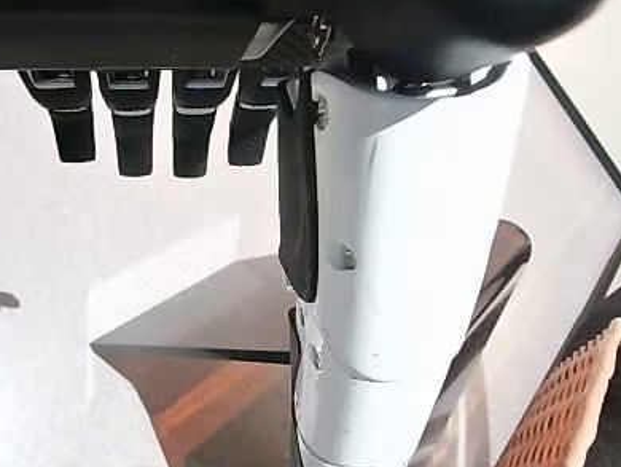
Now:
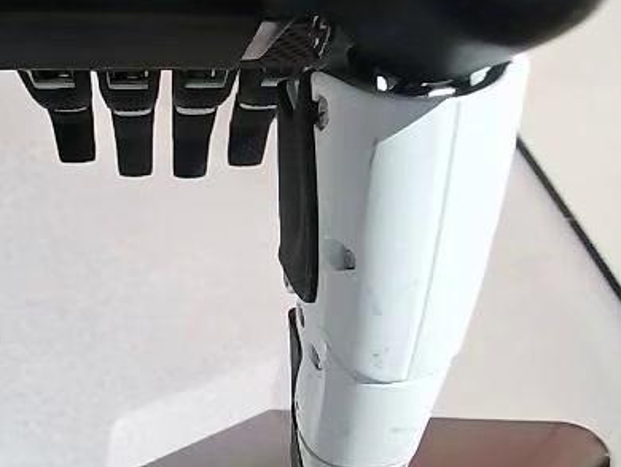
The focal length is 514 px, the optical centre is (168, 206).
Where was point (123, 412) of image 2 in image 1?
[96, 282]
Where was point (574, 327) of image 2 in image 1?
[524, 149]
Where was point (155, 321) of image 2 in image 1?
[115, 197]
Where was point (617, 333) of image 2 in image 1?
[565, 149]
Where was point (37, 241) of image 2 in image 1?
out of view
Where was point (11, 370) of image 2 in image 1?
out of view
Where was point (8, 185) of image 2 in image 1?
out of view
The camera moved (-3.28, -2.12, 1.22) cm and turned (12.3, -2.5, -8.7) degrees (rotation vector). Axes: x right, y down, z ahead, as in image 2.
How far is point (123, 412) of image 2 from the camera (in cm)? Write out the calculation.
Match in image 1: (96, 282)
Lens distortion: small
Corrected for the turn = (96, 282) rotated by (-12.3, 2.5, 8.7) degrees = (96, 388)
Shift in x = 96 - 123 = -27 px
Pixels from centre = 96 - 168 = -72 px
Depth = (focal length × move right - pixels from centre × move ahead) / shift = (514 × (-3.28) - (-72) × 1.22) / (-27) = (-1685.92 - (-87.84)) / (-27) = -1598.08 / (-27) = 59.2 cm
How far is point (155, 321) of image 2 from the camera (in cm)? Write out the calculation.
Match in image 1: (115, 197)
Lens distortion: small
Corrected for the turn = (115, 197) rotated by (-12.3, 2.5, 8.7) degrees = (130, 302)
Shift in x = 130 - 155 = -25 px
Pixels from centre = 130 - 168 = -38 px
Depth = (focal length × move right - pixels from centre × move ahead) / shift = (514 × (-3.28) - (-38) × 1.22) / (-25) = (-1685.92 - (-46.36)) / (-25) = -1639.56 / (-25) = 65.6 cm
